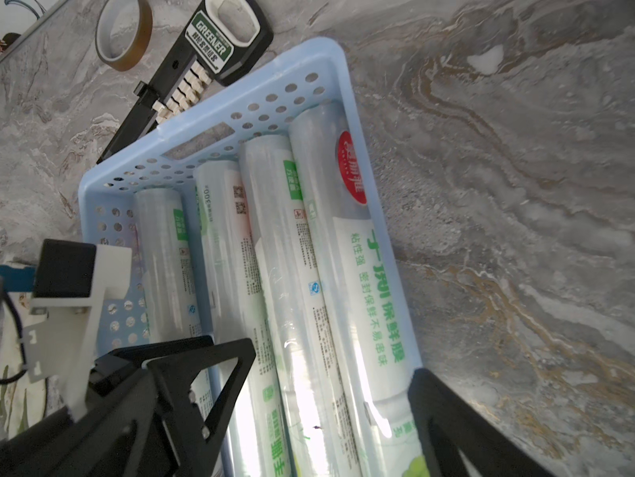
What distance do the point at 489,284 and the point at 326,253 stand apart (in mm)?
115

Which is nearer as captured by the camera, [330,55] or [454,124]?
[330,55]

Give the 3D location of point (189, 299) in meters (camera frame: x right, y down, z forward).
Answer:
(-0.131, 0.057, 0.258)

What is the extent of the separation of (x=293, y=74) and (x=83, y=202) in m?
0.22

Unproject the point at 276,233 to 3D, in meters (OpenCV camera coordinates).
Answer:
(-0.033, -0.004, 0.205)

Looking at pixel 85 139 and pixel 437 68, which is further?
pixel 85 139

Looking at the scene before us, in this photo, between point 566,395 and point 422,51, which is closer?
point 566,395

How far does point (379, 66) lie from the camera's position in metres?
0.23

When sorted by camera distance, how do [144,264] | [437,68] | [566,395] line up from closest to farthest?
[566,395] → [437,68] → [144,264]

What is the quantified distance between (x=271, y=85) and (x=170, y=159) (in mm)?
115

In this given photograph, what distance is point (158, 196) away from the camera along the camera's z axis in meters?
0.26

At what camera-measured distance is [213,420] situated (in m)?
0.17

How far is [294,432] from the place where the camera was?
197 millimetres

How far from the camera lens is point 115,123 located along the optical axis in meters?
0.33

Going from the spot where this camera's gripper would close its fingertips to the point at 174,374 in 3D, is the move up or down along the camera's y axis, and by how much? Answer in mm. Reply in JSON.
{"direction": "down", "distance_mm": 26}

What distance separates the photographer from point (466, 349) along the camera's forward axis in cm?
20.4

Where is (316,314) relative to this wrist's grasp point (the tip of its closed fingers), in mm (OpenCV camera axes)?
(9, 3, 103)

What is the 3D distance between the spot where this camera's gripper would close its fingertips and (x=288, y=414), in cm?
12.9

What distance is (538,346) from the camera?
193 millimetres

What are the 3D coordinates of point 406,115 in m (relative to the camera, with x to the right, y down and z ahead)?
(0.070, -0.092, 0.222)

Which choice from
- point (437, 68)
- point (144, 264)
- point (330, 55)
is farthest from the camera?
point (144, 264)

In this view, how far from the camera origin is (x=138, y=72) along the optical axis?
32.2 centimetres

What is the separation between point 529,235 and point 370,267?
0.11 m

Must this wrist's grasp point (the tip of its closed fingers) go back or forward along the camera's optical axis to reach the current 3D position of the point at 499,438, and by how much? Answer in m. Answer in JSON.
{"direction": "back", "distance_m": 0.025}

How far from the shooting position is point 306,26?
251mm

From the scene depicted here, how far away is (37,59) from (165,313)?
0.53m

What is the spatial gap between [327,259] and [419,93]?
0.473 ft
